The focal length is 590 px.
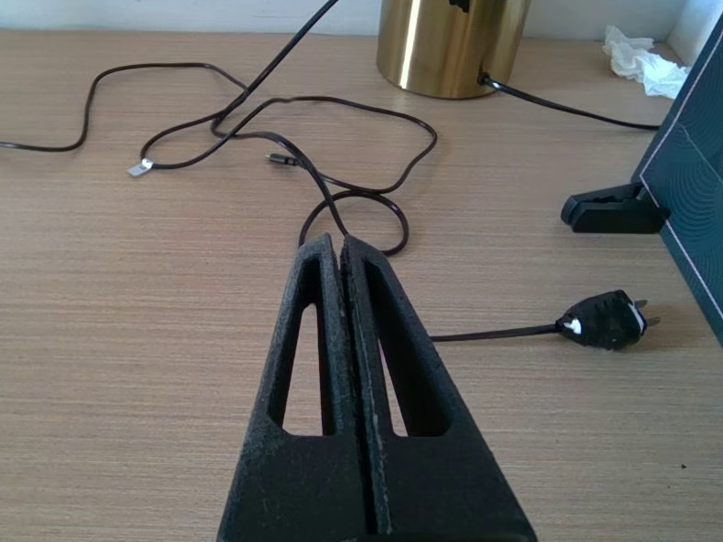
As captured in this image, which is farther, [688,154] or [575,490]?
[688,154]

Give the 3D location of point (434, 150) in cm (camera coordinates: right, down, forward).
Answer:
(5.3, -9.2, 46.3)

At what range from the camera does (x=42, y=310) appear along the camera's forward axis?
1.061 ft

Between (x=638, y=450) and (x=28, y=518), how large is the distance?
29.0cm

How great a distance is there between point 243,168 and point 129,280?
12.7 cm

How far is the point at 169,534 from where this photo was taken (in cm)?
24.9

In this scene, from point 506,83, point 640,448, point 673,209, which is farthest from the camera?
point 506,83

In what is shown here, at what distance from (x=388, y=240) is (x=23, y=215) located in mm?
243

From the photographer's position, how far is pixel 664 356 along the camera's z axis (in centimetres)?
35.4

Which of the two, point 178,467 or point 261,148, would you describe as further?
point 261,148

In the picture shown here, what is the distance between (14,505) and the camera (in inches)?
9.77

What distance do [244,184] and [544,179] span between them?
0.710 ft

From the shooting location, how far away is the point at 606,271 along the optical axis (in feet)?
1.298

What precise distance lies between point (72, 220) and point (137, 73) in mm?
191

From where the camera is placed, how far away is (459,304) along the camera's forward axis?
36.3 cm

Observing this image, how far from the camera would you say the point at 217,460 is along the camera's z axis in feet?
0.903

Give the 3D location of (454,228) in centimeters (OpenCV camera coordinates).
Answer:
(6.0, -2.9, 40.6)

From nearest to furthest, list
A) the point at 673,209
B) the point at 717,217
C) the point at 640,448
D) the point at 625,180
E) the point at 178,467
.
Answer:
the point at 178,467 → the point at 640,448 → the point at 717,217 → the point at 673,209 → the point at 625,180

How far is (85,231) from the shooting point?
0.369m

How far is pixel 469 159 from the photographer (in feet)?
1.501

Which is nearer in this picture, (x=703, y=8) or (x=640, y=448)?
(x=640, y=448)

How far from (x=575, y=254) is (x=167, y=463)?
0.281 meters

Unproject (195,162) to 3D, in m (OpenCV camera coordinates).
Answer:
(-0.123, -0.080, 0.426)
